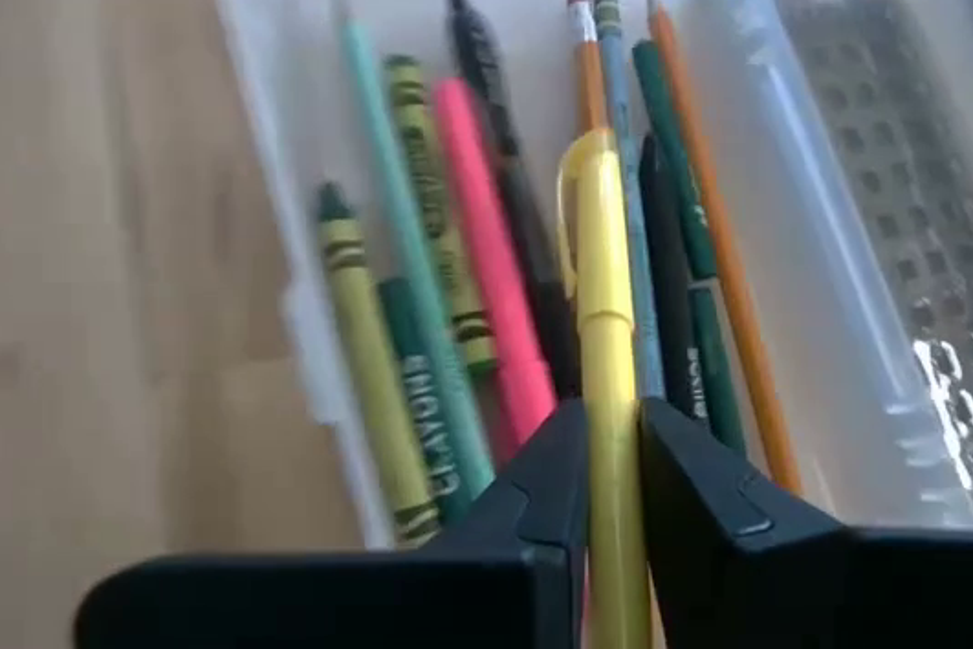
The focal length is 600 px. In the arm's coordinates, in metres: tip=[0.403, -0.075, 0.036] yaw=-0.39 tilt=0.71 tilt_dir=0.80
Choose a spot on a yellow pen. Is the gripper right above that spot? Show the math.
Yellow pen: at (607, 338)
Where the gripper would land: (540, 442)
Offset right in the picture ~ -0.003 m
Offset up in the picture ~ 0.014 m
Picture right, in the arm's axes = (cos(yaw), sin(yaw)) = (cos(-0.39), sin(-0.39)) = (0.925, -0.380)
Picture up, in the arm's axes = (-sin(yaw), cos(yaw)) = (0.380, 0.925)
Move = offset right * picture right + offset up * picture up = -0.003 * (0.925, -0.380) + 0.014 * (0.380, 0.925) = (0.003, 0.014) m
New position = tip + move = (0.403, -0.075) + (0.003, 0.014) = (0.406, -0.061) m
Distance to move = sqrt(0.003**2 + 0.014**2) = 0.014 m
Lined up (within 0.02 m)? 0.014 < 0.02, so yes
